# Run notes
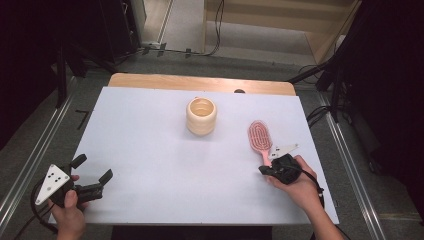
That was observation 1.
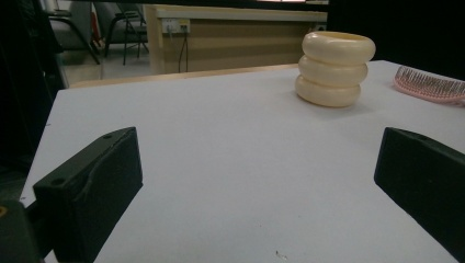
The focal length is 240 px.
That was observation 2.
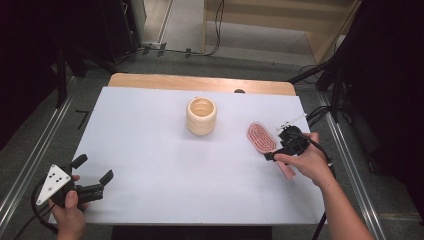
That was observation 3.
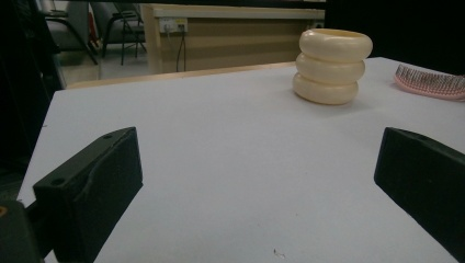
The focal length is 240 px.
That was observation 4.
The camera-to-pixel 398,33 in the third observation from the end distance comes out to 1.10 meters.
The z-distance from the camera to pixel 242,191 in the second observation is 0.20 meters.
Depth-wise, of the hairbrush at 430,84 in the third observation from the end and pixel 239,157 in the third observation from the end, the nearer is pixel 239,157 in the third observation from the end.
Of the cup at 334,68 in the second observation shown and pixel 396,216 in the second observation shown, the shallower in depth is pixel 396,216 in the second observation shown.
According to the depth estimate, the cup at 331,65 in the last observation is 0.34 meters from the camera.
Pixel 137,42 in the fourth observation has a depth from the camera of 3.14 meters.
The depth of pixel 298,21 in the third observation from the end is 1.80 meters.
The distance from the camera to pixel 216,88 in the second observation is 0.42 meters.
